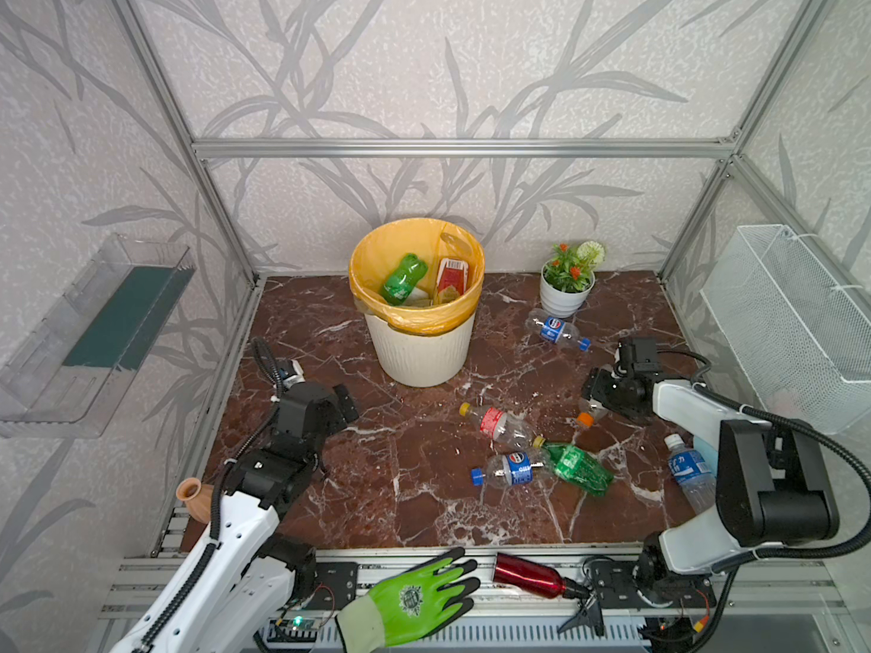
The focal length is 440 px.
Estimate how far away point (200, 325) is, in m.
1.033
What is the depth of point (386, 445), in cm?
91.5
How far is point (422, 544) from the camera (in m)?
0.798
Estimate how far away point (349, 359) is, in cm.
105.6
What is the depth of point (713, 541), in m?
0.547
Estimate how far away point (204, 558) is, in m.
0.460
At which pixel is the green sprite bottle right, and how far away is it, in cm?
(578, 466), 85.9 cm
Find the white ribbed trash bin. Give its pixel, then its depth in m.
(409, 359), 0.904 m
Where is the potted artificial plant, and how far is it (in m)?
(567, 278), 1.036 m
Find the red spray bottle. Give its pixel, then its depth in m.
(513, 571), 0.730 m
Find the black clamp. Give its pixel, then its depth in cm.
(590, 613), 71.0 cm
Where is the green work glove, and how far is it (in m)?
(429, 592), 0.731 m
